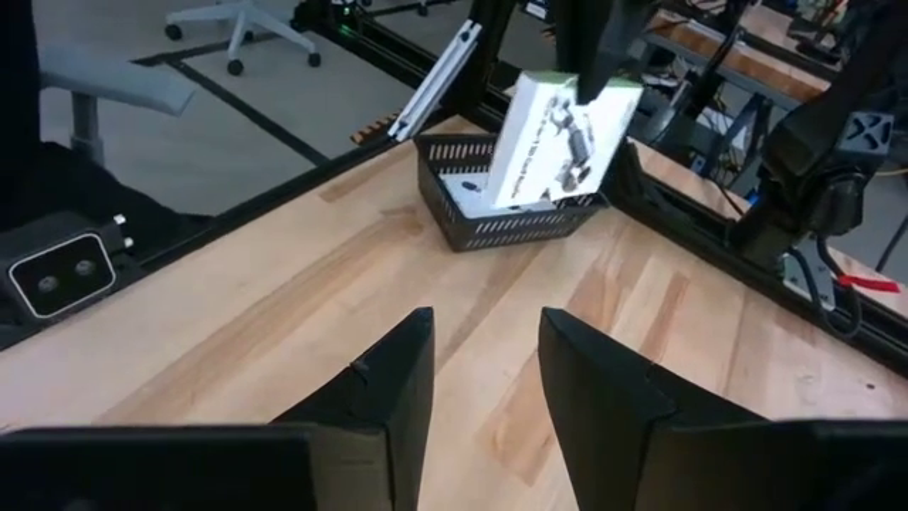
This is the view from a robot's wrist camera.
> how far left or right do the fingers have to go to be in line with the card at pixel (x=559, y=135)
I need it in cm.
Right: 6.2cm.
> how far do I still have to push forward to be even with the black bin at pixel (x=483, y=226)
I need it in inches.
About 10.0in.
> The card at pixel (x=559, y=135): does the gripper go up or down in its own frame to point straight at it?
Up.
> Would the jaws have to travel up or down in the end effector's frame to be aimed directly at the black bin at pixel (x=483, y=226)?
Down.
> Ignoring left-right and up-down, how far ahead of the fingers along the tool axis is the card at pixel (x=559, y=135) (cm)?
About 22.4cm.
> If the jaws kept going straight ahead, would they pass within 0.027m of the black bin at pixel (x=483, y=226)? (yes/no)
No.
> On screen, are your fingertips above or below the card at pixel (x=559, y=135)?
Below.
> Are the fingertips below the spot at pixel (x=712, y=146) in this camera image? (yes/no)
Yes.
